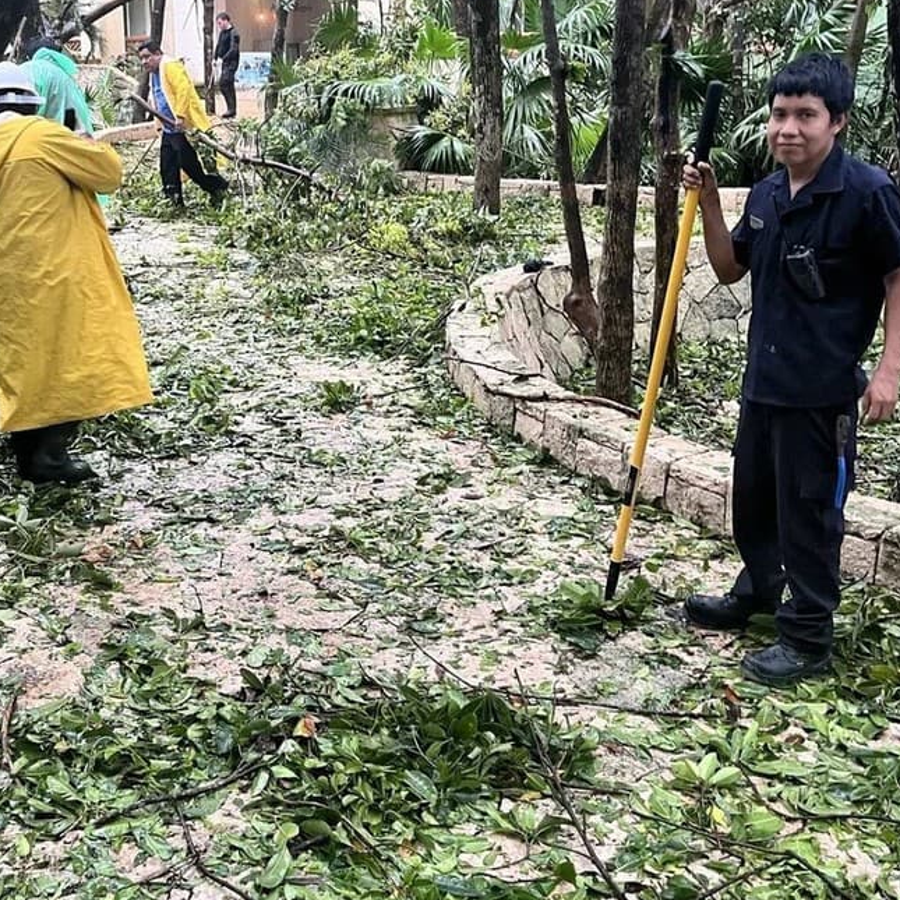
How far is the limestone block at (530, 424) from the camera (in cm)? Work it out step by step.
Edges: (538, 401), (538, 453)
Real span: about 23.7 cm
Apparent span = 453 - 401 = 52 px
Focal length: about 1210 px
Depth = focal length * real span / apparent span = 1210 * 23.7 / 52 = 551.5 cm
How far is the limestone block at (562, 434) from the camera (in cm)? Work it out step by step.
Edges: (567, 402), (559, 467)
Real span: about 29.0 cm
Apparent span = sqrt((567 - 559)^2 + (467 - 402)^2) = 65 px
Depth = focal length * real span / apparent span = 1210 * 29.0 / 65 = 539.8 cm
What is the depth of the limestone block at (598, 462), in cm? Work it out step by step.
Edges: (621, 441), (621, 496)
Real span: about 22.8 cm
Apparent span = 496 - 441 = 55 px
Depth = focal length * real span / apparent span = 1210 * 22.8 / 55 = 501.6 cm
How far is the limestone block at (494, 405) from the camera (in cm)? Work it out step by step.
Edges: (499, 377), (499, 431)
Real span: about 26.1 cm
Apparent span = 431 - 377 = 54 px
Depth = focal length * real span / apparent span = 1210 * 26.1 / 54 = 584.8 cm
